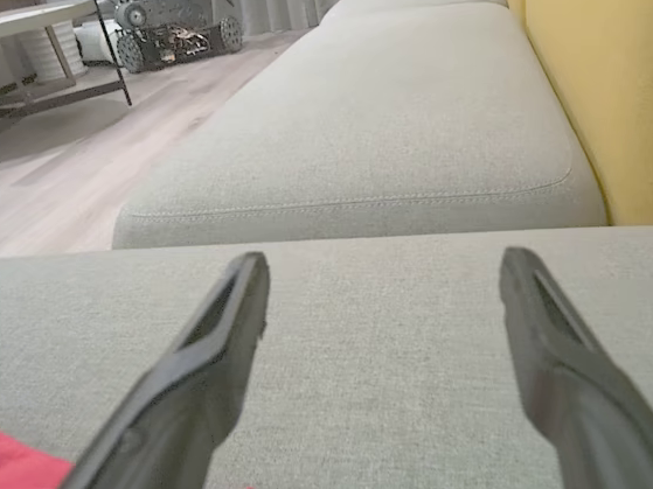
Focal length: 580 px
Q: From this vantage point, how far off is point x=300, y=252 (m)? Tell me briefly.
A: Close to 0.449 m.
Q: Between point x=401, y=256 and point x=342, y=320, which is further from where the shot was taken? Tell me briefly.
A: Point x=401, y=256, it's more distant.
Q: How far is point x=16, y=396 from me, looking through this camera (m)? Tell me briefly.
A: Close to 0.343 m.
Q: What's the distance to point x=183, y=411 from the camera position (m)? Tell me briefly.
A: Around 0.079 m.
